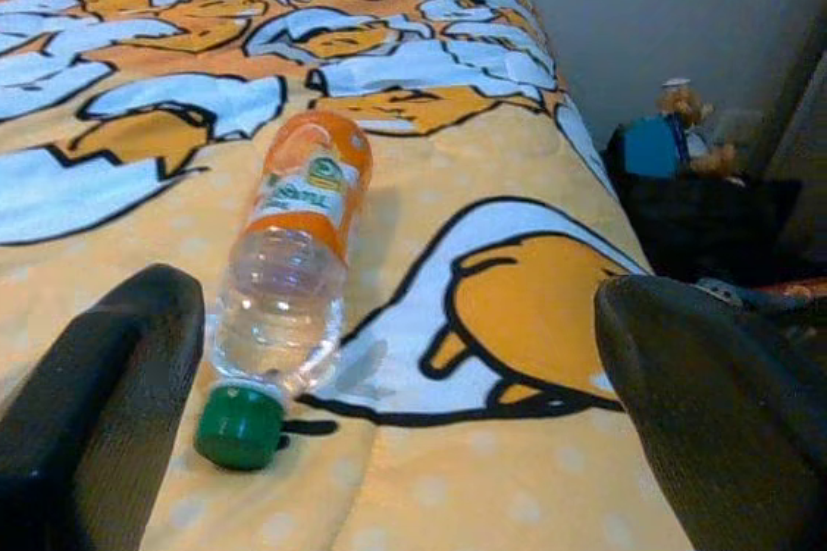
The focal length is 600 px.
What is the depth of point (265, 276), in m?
0.251
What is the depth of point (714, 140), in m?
1.201
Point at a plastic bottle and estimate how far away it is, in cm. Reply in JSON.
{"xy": [295, 265], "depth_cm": 24.7}
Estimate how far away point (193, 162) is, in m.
0.370
